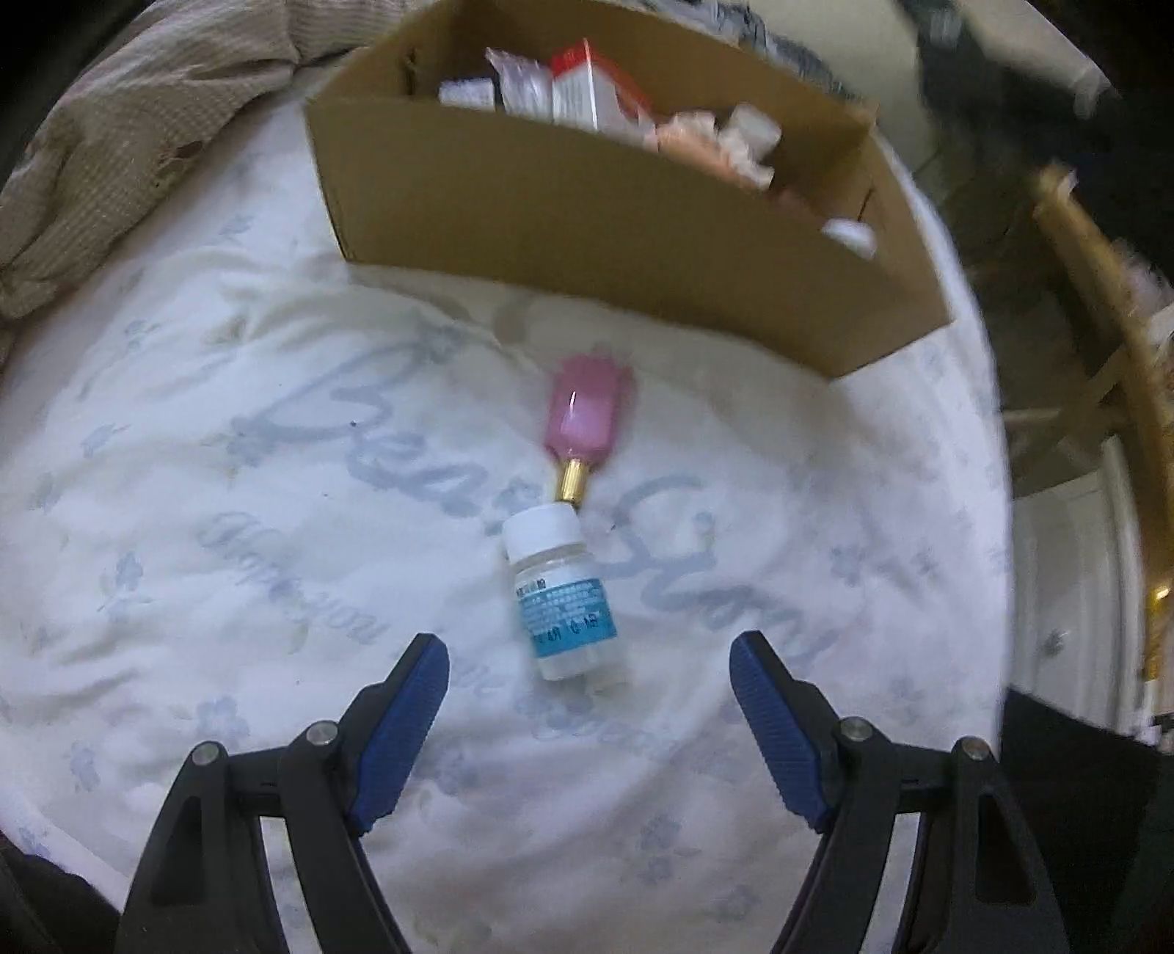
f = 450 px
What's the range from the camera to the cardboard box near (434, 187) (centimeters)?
12.7 cm
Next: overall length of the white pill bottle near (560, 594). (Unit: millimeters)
54 mm
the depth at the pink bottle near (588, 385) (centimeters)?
16.9 cm
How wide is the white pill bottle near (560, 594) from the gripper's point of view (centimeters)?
2.6 cm
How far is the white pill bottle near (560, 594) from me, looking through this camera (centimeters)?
13.2 cm
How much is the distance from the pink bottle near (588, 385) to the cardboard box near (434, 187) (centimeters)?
10.0 cm
